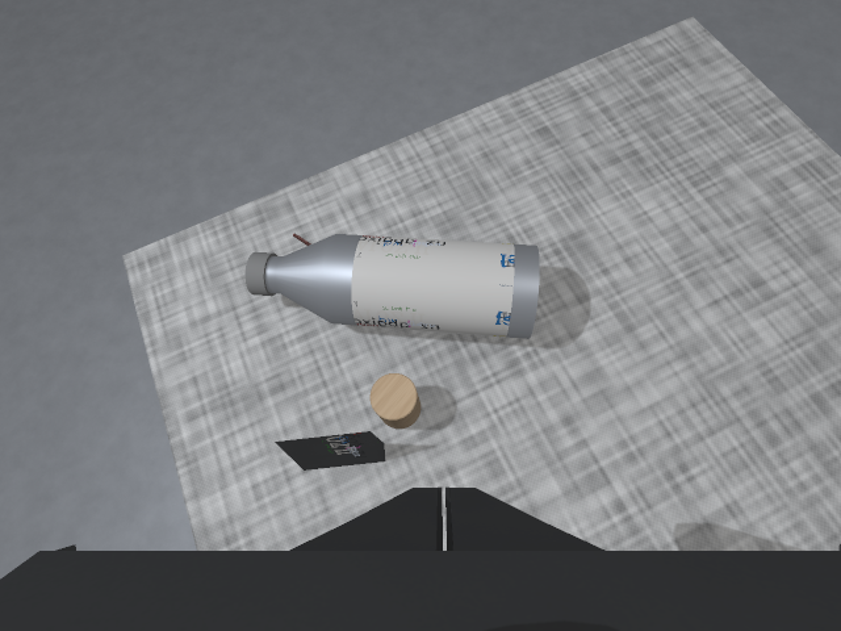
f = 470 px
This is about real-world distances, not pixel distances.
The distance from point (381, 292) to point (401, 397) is 6.5 cm.
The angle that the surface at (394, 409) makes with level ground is 0°.
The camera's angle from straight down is 22°.
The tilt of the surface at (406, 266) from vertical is 86°.
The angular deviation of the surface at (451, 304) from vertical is 44°.
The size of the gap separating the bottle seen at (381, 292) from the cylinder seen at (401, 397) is 3.3 cm.
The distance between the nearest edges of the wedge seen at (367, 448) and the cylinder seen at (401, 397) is 1.1 cm.
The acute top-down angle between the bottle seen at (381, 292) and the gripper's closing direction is 6°.
